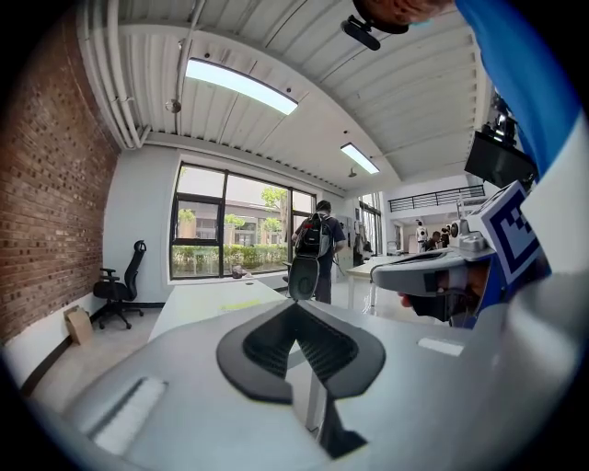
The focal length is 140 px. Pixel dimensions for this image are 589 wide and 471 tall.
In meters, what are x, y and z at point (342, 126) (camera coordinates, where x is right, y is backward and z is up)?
(0.824, -1.836, 1.737)

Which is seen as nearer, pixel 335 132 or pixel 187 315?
pixel 187 315

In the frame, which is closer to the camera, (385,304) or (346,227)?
(385,304)

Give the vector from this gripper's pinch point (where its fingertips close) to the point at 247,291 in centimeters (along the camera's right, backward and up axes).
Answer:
(-28.5, -69.2, -30.4)

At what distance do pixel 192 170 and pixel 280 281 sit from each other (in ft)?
9.900

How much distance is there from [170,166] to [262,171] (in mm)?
1836

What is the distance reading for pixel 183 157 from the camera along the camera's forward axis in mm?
2026

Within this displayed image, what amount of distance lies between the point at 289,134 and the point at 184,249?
110.22 inches

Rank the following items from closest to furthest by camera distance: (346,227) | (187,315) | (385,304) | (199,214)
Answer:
(187,315)
(385,304)
(199,214)
(346,227)

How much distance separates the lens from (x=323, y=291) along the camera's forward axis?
138.7 centimetres

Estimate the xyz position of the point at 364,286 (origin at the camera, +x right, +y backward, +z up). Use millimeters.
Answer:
(1765, -3004, -1280)

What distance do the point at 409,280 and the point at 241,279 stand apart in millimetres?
2794

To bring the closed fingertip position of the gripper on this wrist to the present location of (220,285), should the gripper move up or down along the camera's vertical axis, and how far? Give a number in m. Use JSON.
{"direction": "down", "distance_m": 0.302}

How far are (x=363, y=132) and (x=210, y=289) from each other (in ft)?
8.647

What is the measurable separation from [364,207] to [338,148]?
3.076 meters

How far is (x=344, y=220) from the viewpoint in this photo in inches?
153.22

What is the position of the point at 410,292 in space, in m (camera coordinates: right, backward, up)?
(0.125, -0.112, -0.062)

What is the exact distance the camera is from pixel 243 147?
7.973 feet

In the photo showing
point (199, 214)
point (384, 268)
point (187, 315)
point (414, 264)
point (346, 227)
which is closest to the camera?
point (414, 264)

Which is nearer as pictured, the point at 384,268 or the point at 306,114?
the point at 384,268

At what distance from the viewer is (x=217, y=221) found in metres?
2.554

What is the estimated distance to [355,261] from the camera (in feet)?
14.374

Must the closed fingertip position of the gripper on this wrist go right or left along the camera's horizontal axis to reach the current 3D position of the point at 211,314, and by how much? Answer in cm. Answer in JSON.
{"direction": "left", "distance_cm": 33.2}

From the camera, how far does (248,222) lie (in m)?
2.993

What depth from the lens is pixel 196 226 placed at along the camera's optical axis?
7.644 feet

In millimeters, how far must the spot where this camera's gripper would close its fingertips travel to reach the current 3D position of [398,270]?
107

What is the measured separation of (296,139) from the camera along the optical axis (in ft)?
7.368
